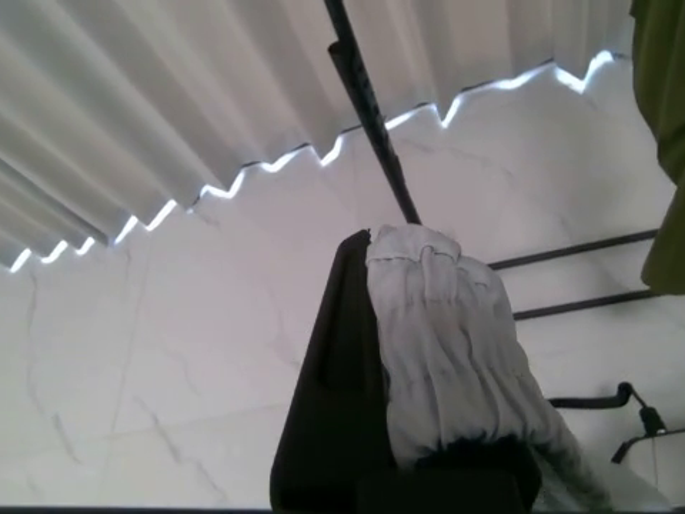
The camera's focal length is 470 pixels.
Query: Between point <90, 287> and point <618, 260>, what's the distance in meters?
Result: Around 1.63 m
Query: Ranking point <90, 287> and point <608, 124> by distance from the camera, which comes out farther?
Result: Point <90, 287>
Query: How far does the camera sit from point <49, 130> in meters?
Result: Around 1.35 m
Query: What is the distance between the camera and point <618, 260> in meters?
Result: Around 1.05 m
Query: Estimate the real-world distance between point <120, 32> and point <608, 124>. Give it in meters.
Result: Around 1.31 m
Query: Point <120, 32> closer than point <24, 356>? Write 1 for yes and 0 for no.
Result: 1
